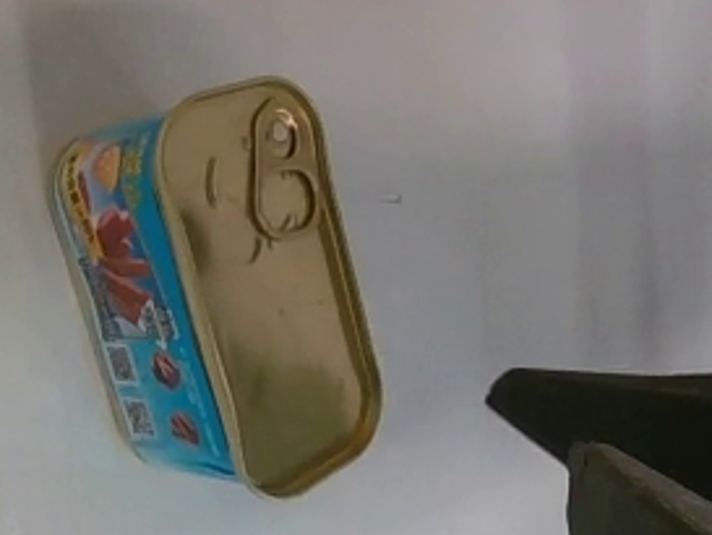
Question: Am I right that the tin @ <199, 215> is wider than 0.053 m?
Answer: Yep.

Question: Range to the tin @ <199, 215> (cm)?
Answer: 23.5 cm.

